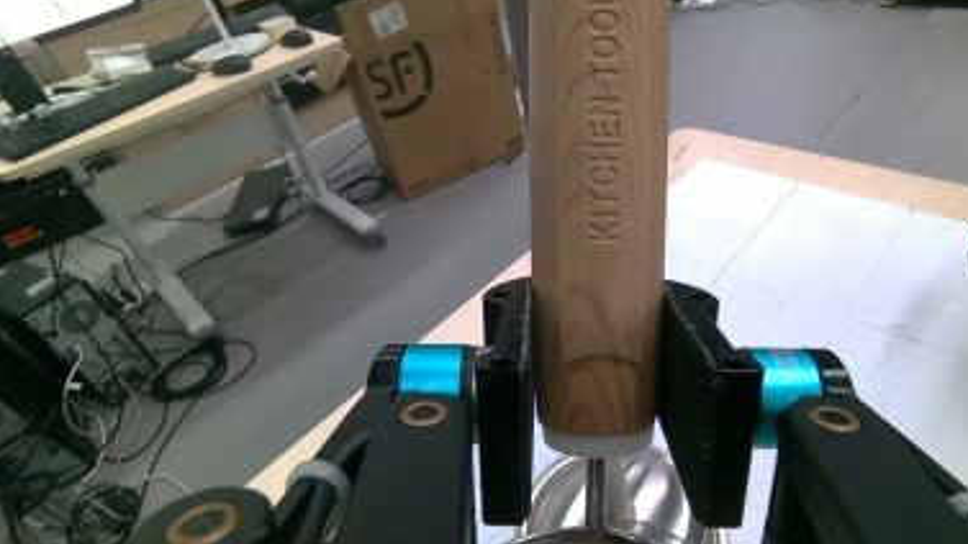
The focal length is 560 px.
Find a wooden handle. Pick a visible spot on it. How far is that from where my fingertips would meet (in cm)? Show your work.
Where the fingertips would meet: at (589, 337), depth ≈ 11.4 cm
Wooden handle: at (599, 75), depth ≈ 9.0 cm
Ahead = object depth - fingertip depth = 9.0 - 11.4 = -2.4 cm
Right of the fingertips ≈ 0.0 cm
Down from the fingertips ≈ -4.4 cm
Straight-line distance = sqrt(ahead^2 + right^2 + down^2) = sqrt((-2.4)^2 + 0.0^2 + (-4.4)^2) = 5.0 cm
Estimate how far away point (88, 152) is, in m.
1.18
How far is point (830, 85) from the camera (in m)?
2.23
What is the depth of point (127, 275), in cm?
182.7
